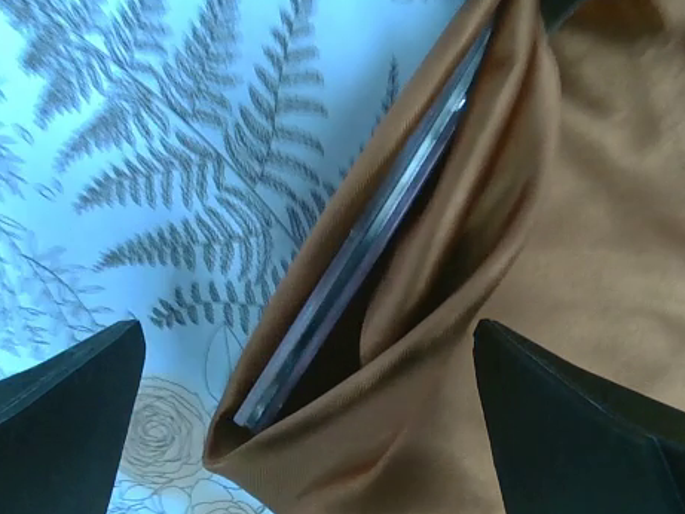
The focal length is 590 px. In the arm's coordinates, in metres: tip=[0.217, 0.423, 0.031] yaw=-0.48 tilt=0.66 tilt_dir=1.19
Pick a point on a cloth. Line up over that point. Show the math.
Cloth: pixel (627, 245)
Where the gripper would land: (307, 335)
Gap right in the image ≈ 0.083 m
Gap up in the image ≈ 0.023 m
Image right, in the arm's axes = (cos(yaw), sin(yaw)) = (cos(-0.48), sin(-0.48)) = (0.887, -0.462)
Image up, in the arm's axes = (-sin(yaw), cos(yaw)) = (0.462, 0.887)
Move = gap right · image right + gap up · image up = 0.083 · (0.887, -0.462) + 0.023 · (0.462, 0.887) = (0.084, -0.018) m
Goal = tip + move = (0.217, 0.423) + (0.084, -0.018) = (0.301, 0.405) m
Distance to move = √(0.084² + (-0.018)²) = 0.086 m
Lined up already (within 0.02 m)? 0.086 ≥ 0.02, so no
